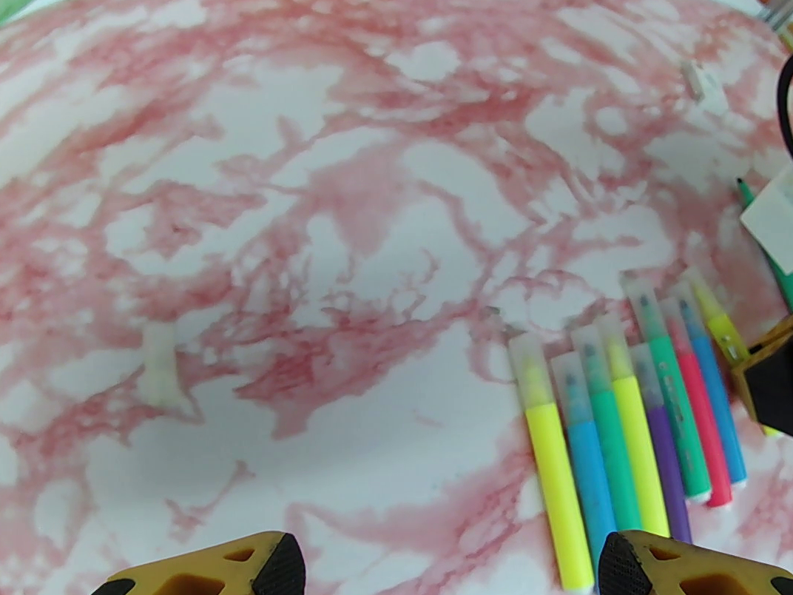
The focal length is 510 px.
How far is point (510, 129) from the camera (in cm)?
29.8
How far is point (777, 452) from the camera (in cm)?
27.7
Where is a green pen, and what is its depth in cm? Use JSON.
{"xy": [697, 488], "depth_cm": 23.8}
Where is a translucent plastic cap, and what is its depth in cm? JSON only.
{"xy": [527, 356], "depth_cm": 24.2}
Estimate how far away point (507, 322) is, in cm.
25.3
